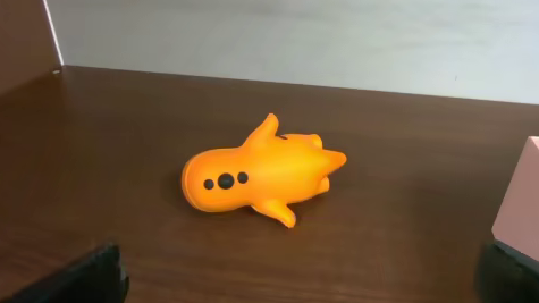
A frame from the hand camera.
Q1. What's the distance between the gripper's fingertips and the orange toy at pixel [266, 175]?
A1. 23.0 centimeters

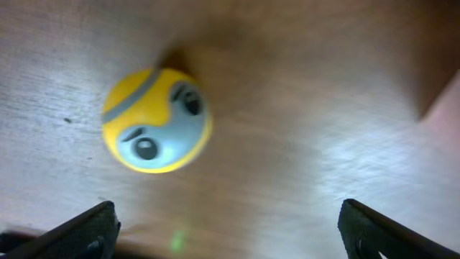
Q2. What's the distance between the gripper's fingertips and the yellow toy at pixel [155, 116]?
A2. 5.1 centimeters

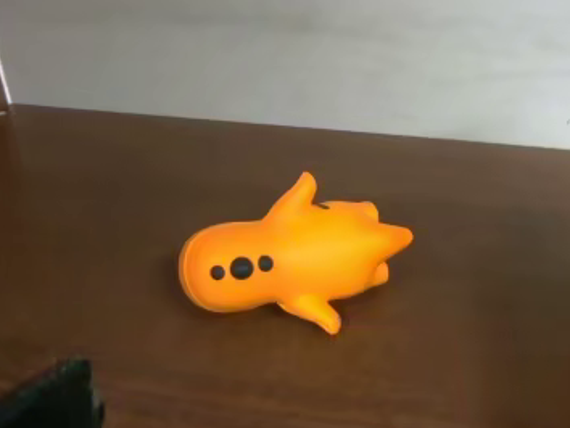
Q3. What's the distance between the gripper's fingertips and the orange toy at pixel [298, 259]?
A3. 23.0 centimeters

